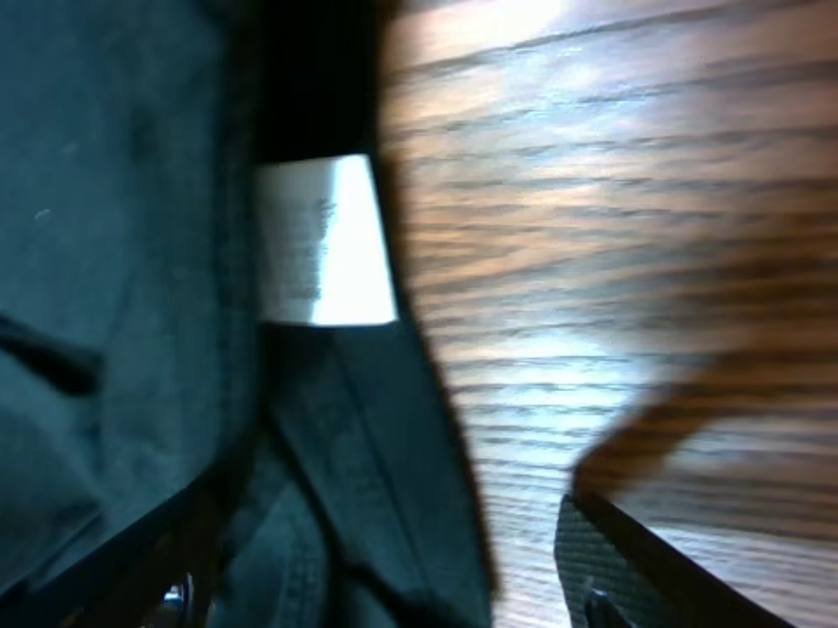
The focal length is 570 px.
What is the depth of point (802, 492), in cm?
8.0
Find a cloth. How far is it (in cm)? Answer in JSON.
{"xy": [67, 375], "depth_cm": 12.5}
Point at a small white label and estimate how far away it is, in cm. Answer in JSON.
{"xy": [323, 252], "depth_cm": 9.3}
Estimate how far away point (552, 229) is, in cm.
7.9
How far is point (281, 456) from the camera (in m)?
0.121
